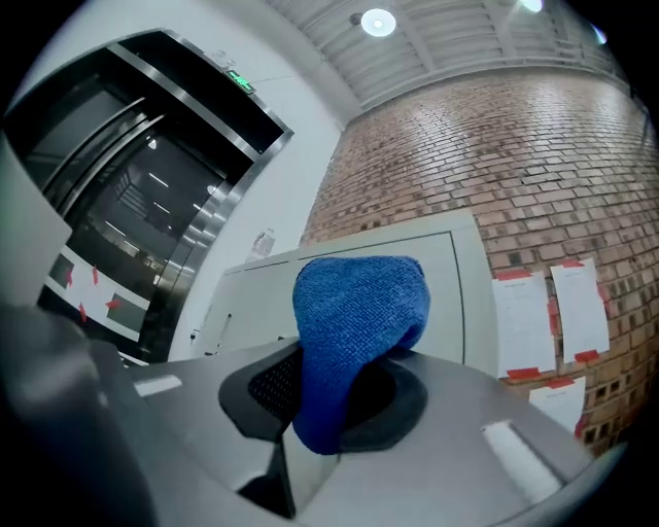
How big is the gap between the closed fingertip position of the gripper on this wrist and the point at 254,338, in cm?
25.9

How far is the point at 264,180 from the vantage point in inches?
39.45

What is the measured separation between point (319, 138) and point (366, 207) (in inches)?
59.33

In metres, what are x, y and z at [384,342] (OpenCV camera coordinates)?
(0.026, 0.038, 0.066)

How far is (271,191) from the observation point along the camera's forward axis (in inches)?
41.23

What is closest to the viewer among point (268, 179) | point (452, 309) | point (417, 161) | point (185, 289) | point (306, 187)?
point (452, 309)

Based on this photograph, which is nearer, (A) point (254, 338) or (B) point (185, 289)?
(A) point (254, 338)

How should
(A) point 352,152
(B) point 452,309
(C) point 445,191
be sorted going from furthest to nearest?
(A) point 352,152
(C) point 445,191
(B) point 452,309

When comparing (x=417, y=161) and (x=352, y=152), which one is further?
(x=352, y=152)

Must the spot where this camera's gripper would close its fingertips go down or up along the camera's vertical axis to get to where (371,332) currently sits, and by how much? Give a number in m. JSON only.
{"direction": "up", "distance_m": 0.020}

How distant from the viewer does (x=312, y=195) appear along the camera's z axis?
1.435 meters

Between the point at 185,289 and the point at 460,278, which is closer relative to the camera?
the point at 460,278

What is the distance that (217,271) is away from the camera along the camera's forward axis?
2.301 ft

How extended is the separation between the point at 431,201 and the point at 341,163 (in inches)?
48.34

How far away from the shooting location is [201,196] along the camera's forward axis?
0.808 m

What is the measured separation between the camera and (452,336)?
0.395 ft

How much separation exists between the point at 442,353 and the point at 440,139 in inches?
57.11

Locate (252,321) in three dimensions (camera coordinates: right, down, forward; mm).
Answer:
(-174, 137, 321)

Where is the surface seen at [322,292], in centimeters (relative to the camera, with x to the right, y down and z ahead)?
(-0.4, 1.8, 8.9)

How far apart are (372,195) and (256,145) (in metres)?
1.080

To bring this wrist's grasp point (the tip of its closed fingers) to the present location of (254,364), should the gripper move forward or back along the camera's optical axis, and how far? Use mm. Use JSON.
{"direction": "back", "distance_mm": 45}

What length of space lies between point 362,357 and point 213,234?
911 millimetres

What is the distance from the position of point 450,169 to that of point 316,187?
3.876ft

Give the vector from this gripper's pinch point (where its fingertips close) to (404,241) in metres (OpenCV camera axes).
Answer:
(0.112, -0.081, 0.098)

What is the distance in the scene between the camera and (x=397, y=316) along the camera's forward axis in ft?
0.229

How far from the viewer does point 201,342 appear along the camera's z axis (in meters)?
0.456

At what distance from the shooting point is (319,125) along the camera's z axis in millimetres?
1784
